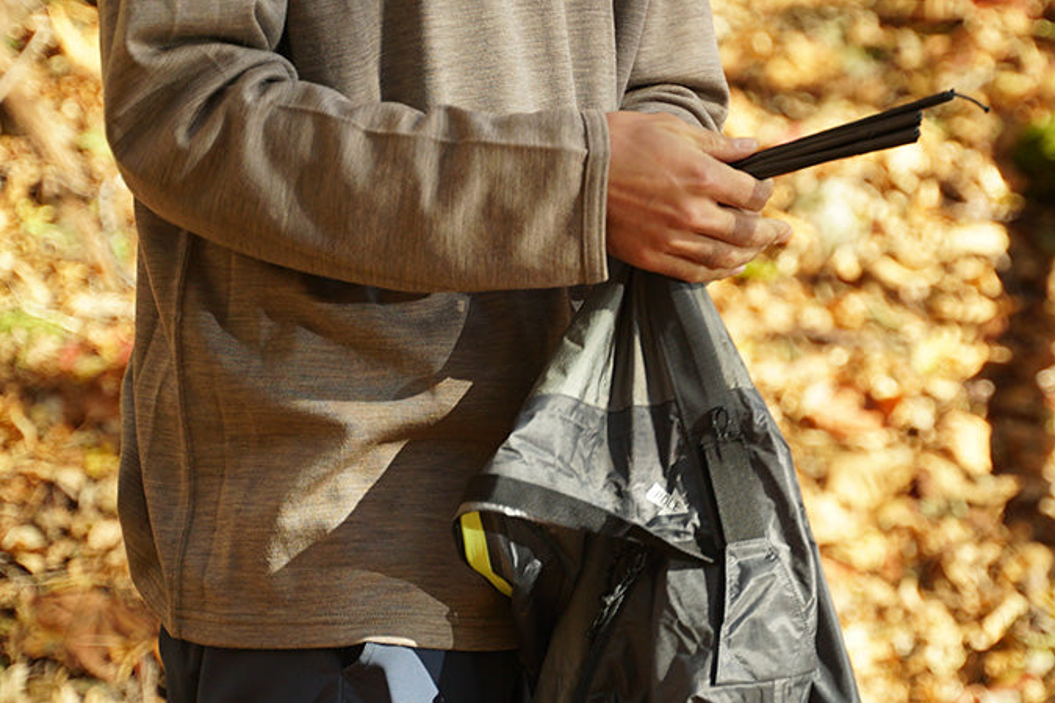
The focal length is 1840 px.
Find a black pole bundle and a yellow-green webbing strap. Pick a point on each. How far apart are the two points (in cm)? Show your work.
Black pole bundle: at (847, 140), depth ≈ 125.2 cm
Yellow-green webbing strap: at (481, 551), depth ≈ 128.7 cm
Gap across the image ≈ 37.8 cm
Depth gap = 128.7 - 125.2 = 3.5 cm
Distance = √(gap across the image² + depth gap²) = √(37.8² + 3.5²) = 38.0 cm
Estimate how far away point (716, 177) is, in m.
1.258
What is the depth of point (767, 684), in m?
1.275
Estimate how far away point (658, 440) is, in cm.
132.7
